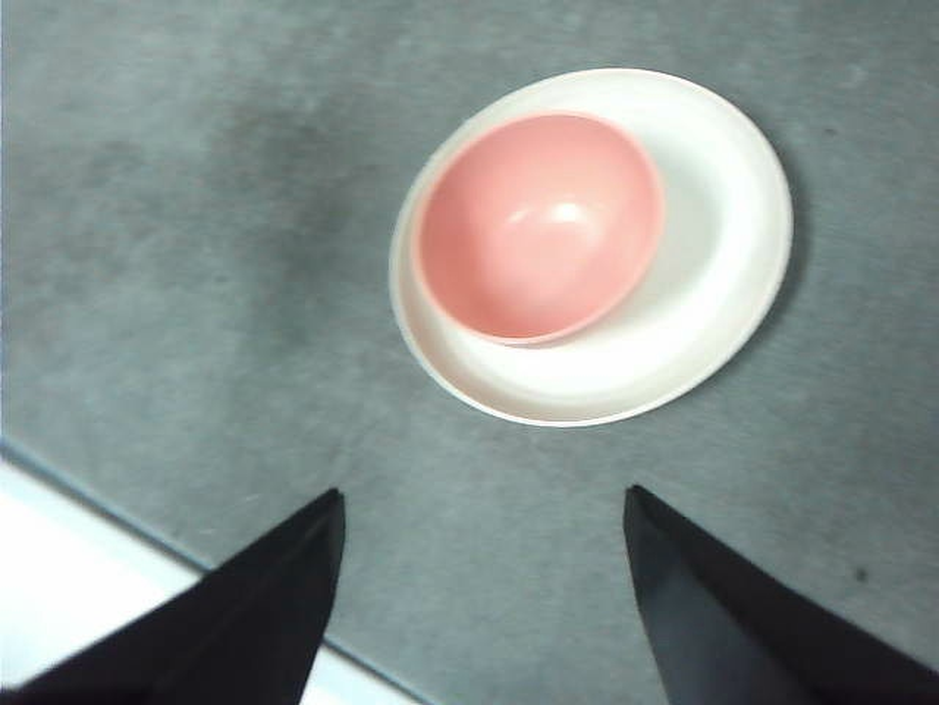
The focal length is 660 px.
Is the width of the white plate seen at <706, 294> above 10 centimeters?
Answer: yes
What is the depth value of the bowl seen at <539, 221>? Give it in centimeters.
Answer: 37.8 centimeters.
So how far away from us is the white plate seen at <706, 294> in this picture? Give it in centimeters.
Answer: 33.2 centimeters from the camera.
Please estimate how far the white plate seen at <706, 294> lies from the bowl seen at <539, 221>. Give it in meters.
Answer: I get 0.103 meters.
